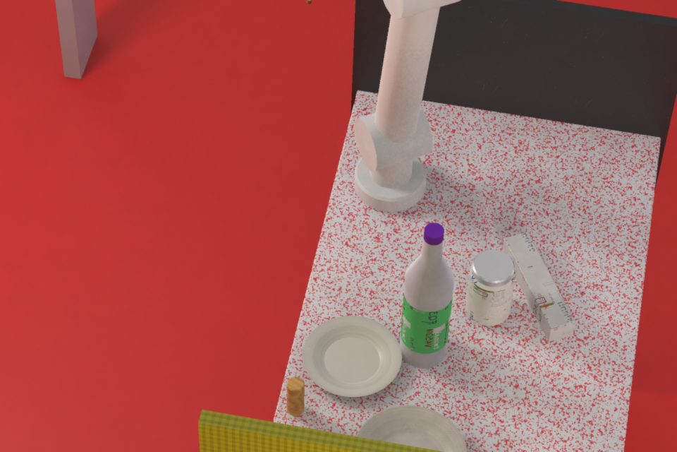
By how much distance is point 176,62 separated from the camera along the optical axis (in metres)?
4.631

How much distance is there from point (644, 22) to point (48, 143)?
1664 millimetres

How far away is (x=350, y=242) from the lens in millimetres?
3315

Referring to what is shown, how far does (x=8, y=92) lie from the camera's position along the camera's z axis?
4558 mm

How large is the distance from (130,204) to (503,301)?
4.604ft

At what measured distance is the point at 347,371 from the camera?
3.144m

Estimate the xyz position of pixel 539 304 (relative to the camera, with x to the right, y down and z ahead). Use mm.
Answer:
(324, 126, 3195)

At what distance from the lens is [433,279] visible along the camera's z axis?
2.997 meters

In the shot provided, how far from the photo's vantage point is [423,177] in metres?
3.362

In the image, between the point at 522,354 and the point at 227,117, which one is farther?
the point at 227,117

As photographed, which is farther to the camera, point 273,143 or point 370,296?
point 273,143

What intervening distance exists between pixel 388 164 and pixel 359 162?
0.117m

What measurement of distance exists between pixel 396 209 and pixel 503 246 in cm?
19.4

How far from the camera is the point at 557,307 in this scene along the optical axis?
3.191 meters

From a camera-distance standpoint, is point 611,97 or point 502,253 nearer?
point 502,253

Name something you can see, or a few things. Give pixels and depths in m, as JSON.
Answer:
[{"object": "plate", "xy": [352, 356], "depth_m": 3.162}, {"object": "bottle", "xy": [427, 303], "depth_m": 3.023}]

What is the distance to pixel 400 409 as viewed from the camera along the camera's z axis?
3079mm

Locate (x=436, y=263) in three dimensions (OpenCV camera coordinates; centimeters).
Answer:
(14.7, 5.7, 298.5)
